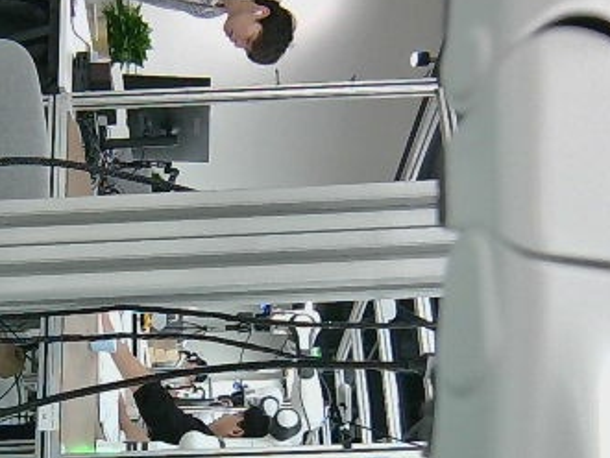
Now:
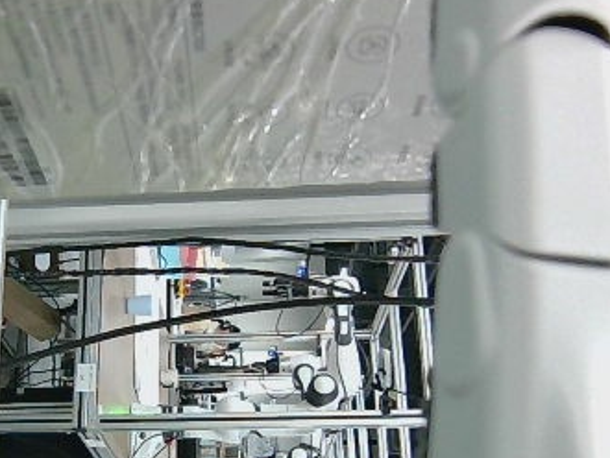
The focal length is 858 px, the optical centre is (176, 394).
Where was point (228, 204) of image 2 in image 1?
[158, 273]
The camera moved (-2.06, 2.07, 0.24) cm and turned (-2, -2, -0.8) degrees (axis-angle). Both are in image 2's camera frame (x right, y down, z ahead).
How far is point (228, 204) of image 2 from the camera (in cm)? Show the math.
Match in image 1: (158, 273)
Lens distortion: small
Without the rotation = (158, 273) rotated by (2, 2, 0.8) degrees = (190, 242)
Shift in x = 190 - 228 = -38 px
Pixels from centre = 190 - 176 = 14 px
Depth = (focal length * move right - pixels from centre * move ahead) / shift = (858 * (-2.06) - 14 * 0.24) / (-38) = (-1767.48 - 3.36) / (-38) = -1770.84 / (-38) = 46.6 cm
